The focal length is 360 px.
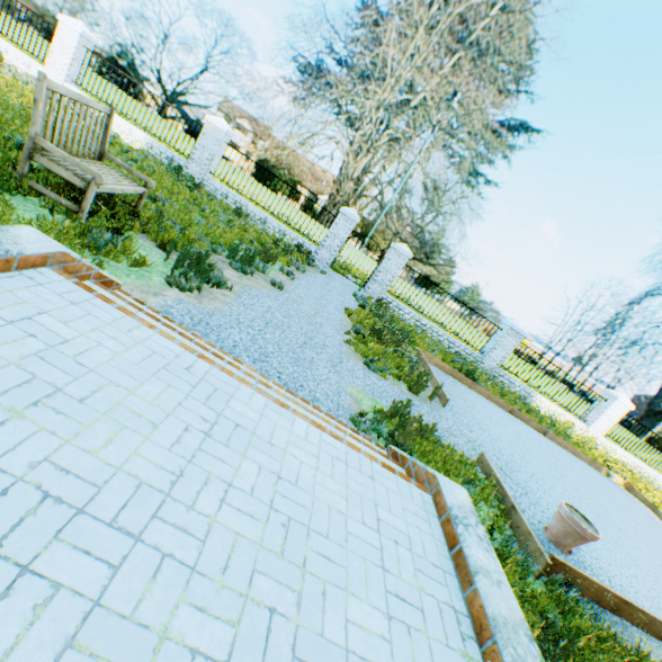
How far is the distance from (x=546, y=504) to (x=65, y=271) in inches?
263

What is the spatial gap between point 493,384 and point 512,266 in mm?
58674

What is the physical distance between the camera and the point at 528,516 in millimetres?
4836

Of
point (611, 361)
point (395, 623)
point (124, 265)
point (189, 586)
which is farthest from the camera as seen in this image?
point (611, 361)

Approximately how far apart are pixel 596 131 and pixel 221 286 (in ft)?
226

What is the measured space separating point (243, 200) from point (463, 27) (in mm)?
58617

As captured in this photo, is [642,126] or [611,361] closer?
[642,126]

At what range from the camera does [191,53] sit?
51.9m

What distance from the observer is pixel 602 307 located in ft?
195

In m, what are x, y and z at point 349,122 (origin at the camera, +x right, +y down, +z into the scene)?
(3.03, -34.83, 60.40)

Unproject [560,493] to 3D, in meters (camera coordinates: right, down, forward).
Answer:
(3.99, 2.84, 6.33)

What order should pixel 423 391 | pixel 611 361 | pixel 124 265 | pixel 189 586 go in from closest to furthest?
pixel 189 586 < pixel 124 265 < pixel 423 391 < pixel 611 361

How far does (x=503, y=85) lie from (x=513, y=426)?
6405 centimetres

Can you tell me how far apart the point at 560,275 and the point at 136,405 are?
72.8 meters

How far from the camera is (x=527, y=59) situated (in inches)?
2055

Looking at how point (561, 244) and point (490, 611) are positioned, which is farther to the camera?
point (561, 244)

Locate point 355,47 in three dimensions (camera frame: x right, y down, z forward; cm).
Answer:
(357, -4249, 5443)

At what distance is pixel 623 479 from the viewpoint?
1138 centimetres

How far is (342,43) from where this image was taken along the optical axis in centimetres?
5403

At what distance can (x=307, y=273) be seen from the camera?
11.6m

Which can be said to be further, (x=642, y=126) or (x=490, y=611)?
(x=642, y=126)

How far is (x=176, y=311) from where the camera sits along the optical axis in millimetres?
4250

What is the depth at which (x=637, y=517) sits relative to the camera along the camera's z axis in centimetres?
826
